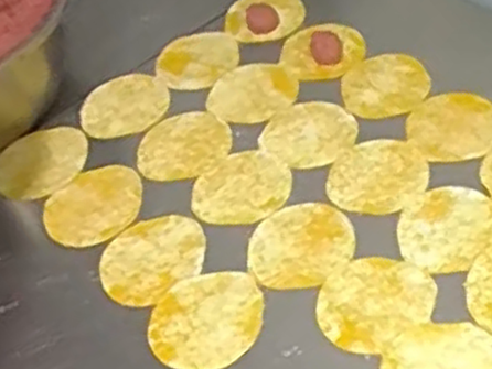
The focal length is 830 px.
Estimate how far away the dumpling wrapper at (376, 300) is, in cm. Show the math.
Edge pixels: (315, 304), (435, 304)
True span ≈ 8.9 cm
Apparent span = 435 − 315 = 120 px
Distance from the camera = focal length × true span ÷ apparent span = 830 × 8.9 ÷ 120 = 61.6 cm
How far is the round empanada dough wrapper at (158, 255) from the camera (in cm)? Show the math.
Edge pixels: (104, 291), (201, 225)
True span ≈ 9.4 cm
Apparent span = √((201 − 104)² + (291 − 225)²) = 117 px
Distance from the camera = focal length × true span ÷ apparent span = 830 × 9.4 ÷ 117 = 66.7 cm
